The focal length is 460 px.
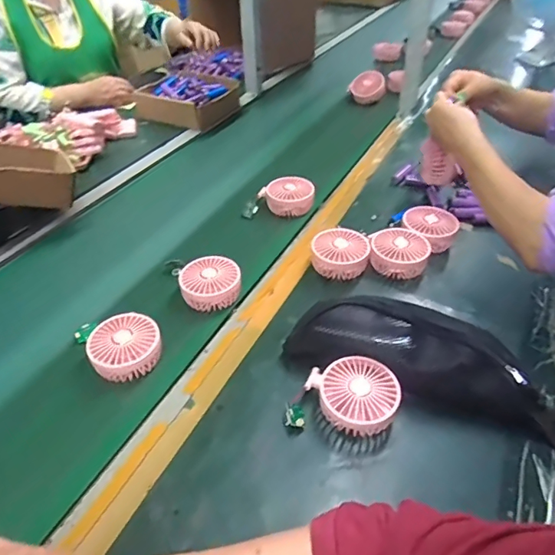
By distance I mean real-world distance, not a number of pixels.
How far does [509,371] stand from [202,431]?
35.2cm

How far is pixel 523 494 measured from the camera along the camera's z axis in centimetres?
47.8

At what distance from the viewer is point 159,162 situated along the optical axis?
3.359ft

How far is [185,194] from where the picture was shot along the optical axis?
0.937 meters

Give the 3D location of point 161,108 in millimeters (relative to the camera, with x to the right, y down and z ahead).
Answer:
(-299, -435, 1191)

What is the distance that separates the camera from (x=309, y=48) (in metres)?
1.570

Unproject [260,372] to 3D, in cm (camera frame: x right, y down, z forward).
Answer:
(-2.2, 12.0, 58.7)

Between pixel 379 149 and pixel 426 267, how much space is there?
1.361 ft

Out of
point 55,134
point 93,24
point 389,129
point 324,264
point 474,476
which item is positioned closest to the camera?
point 474,476

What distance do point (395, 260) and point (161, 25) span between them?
117.4cm

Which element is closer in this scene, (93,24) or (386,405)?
(386,405)

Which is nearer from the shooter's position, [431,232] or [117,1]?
[431,232]

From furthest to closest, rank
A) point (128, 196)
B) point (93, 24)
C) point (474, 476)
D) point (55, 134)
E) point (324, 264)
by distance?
point (93, 24) > point (55, 134) > point (128, 196) > point (324, 264) > point (474, 476)

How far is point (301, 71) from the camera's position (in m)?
1.590

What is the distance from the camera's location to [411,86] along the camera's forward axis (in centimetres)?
118.8

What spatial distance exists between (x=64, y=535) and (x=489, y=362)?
478 millimetres

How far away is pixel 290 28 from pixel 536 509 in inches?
58.65

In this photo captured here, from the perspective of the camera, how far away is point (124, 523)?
447 mm

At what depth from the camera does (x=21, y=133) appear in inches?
41.42

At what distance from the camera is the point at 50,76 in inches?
51.50

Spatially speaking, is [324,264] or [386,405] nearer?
[386,405]

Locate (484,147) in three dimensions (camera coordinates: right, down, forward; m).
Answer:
(0.297, -0.187, 0.667)

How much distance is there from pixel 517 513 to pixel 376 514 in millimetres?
178
